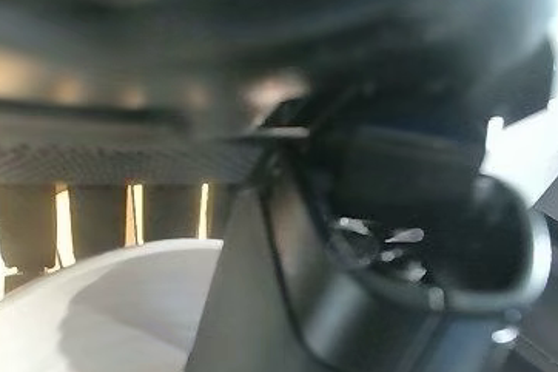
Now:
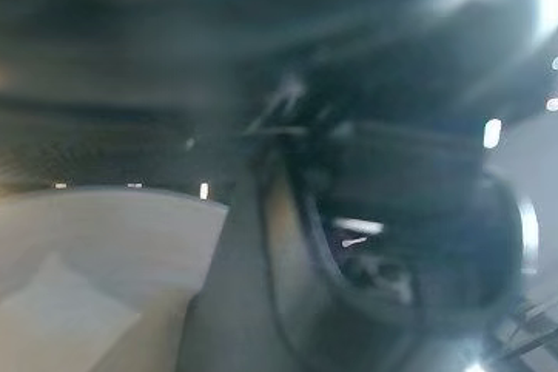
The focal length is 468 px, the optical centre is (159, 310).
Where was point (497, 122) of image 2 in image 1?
on the gripper
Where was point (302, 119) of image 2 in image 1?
on the gripper
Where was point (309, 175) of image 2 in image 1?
on the gripper
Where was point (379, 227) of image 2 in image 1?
on the gripper
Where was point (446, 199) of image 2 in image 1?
on the gripper
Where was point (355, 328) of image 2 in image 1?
on the gripper
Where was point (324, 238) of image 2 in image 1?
on the gripper
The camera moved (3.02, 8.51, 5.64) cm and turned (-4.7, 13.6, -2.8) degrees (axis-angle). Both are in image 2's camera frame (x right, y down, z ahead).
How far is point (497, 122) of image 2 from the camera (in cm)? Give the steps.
Same point in image 1: it moves with the camera, so can't triangulate
Depth by eye ≈ 5.3 cm
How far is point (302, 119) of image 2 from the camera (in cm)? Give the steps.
Same point in image 1: it moves with the camera, so can't triangulate
Depth by eye ≈ 5.4 cm
